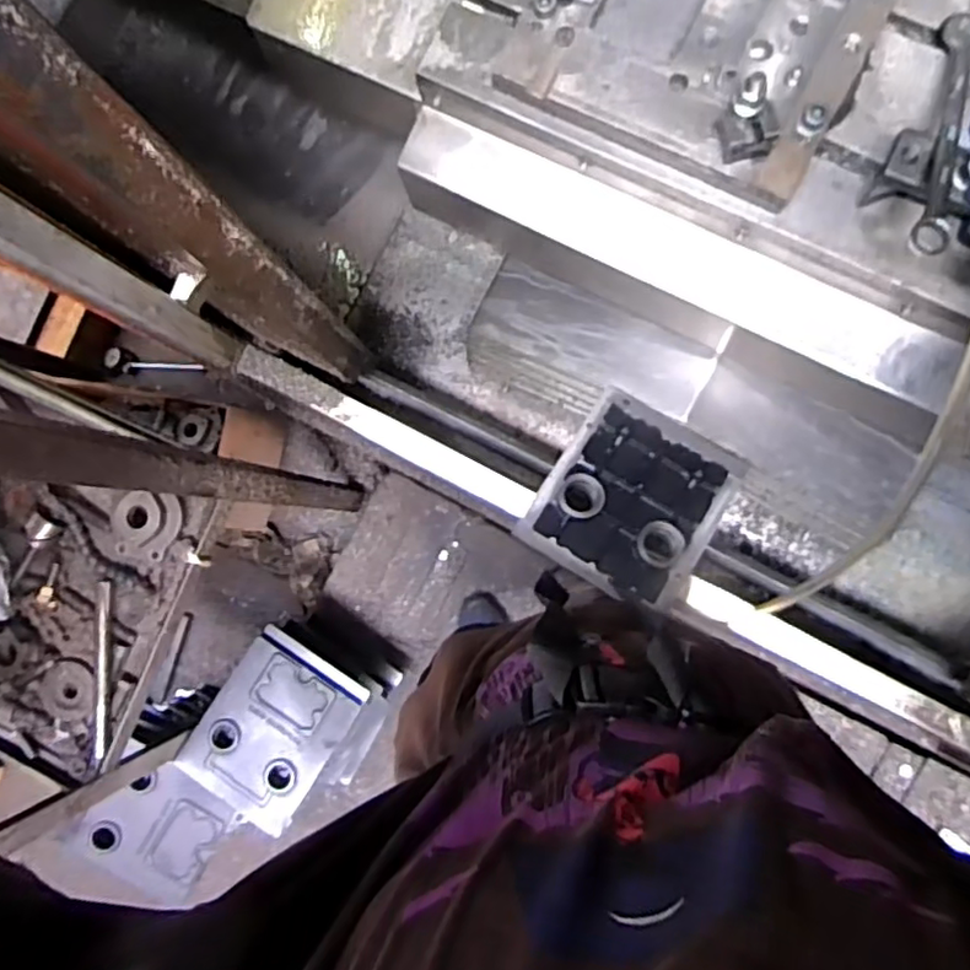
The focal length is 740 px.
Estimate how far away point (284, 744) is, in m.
1.22
